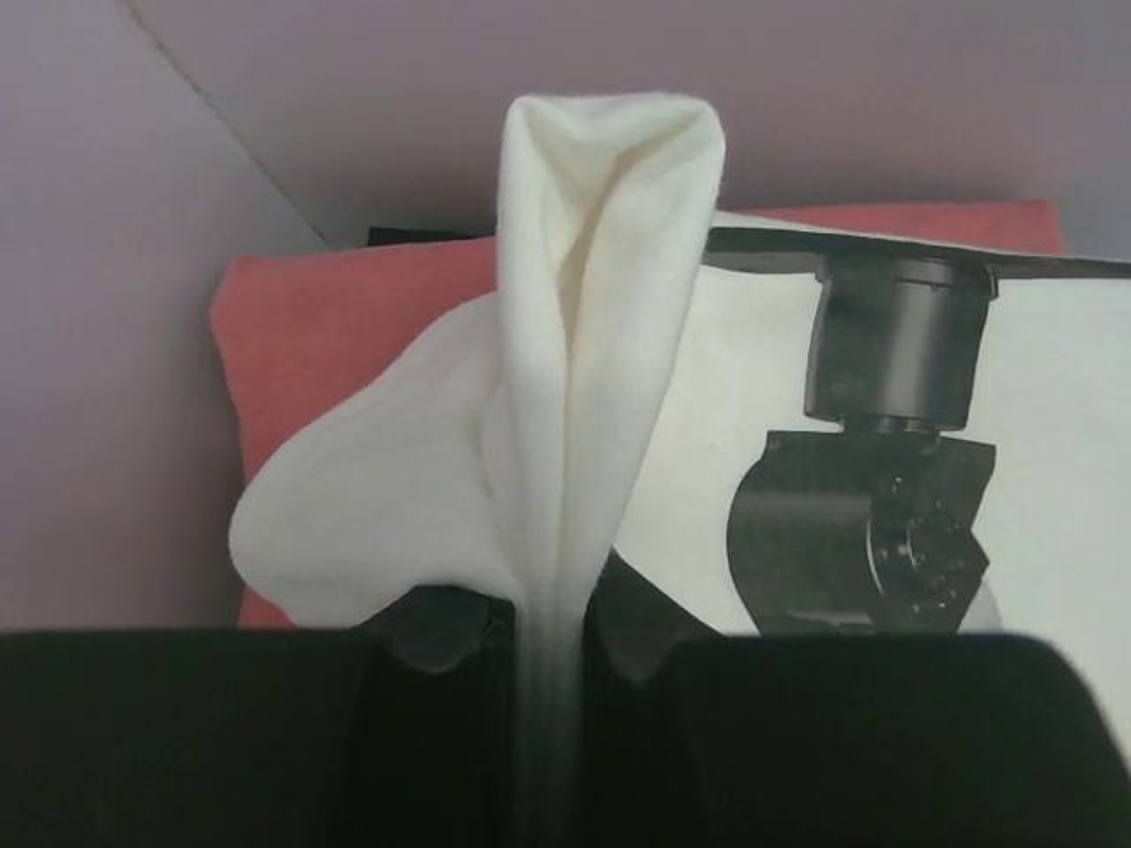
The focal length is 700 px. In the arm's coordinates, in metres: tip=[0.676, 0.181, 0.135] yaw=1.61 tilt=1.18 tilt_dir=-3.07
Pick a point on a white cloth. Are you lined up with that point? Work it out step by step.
White cloth: pixel (591, 407)
Going straight down, the gripper lands at: (545, 514)
Offset right in the image ≈ 0.012 m
Offset up in the image ≈ 0.005 m
Image right, in the arm's axes = (cos(yaw), sin(yaw)) = (cos(1.61), sin(1.61)) = (-0.039, 0.999)
Image up, in the arm's axes = (-sin(yaw), cos(yaw)) = (-0.999, -0.039)
Move = offset right × image right + offset up × image up = 0.012 × (-0.039, 0.999) + 0.005 × (-0.999, -0.039) = (-0.005, 0.012) m
New position = tip + move = (0.676, 0.181) + (-0.005, 0.012) = (0.671, 0.193) m
Distance to move = √((-0.005)² + 0.012²) = 0.013 m
Lined up (within 0.02 m)? 0.013 < 0.02, so yes
